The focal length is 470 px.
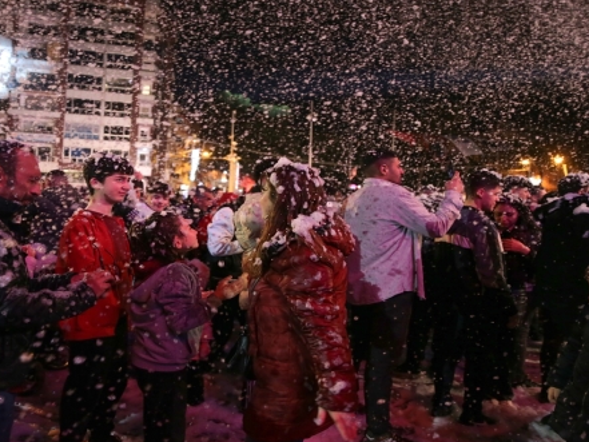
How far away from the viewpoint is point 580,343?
314 cm

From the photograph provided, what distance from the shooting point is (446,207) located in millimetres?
3882

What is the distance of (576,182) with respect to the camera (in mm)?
5364

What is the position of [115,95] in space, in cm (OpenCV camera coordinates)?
(-2343, -1644, 5979)

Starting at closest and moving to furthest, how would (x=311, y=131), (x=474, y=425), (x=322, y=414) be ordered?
(x=322, y=414)
(x=474, y=425)
(x=311, y=131)

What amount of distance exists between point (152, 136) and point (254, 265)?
63.9 m

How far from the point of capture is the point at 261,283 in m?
2.06

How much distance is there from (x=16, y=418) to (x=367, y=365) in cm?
308

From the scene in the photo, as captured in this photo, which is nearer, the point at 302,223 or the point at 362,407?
the point at 302,223

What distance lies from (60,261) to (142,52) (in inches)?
2564

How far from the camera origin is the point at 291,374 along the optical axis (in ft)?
6.62

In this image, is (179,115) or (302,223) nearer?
(302,223)

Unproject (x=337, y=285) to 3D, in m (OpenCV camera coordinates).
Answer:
(0.18, 0.28, 2.08)

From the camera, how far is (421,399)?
5.01 meters

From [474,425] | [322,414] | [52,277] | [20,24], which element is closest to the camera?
[322,414]

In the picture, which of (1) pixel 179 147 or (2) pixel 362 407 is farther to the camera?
(1) pixel 179 147

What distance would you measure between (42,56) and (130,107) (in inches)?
472

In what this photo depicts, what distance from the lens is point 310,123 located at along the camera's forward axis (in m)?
37.8

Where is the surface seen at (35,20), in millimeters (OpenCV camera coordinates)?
(-32316, -25022, 56064)

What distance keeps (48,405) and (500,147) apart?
63.9ft

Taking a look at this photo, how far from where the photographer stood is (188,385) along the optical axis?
4.47 m

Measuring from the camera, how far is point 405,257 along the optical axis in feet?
13.1

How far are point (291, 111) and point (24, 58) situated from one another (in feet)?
117
